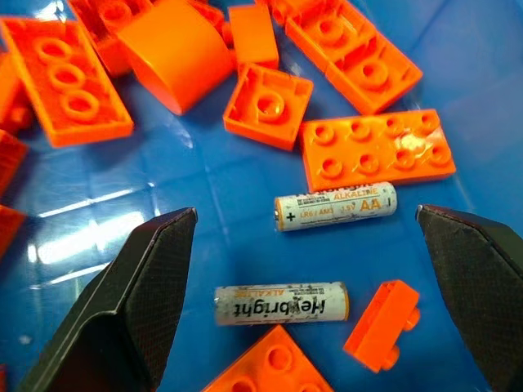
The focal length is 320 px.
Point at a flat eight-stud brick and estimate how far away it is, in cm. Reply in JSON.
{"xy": [376, 158], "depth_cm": 13.0}
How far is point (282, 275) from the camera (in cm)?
12.4
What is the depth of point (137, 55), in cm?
12.1
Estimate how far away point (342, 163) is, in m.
0.13
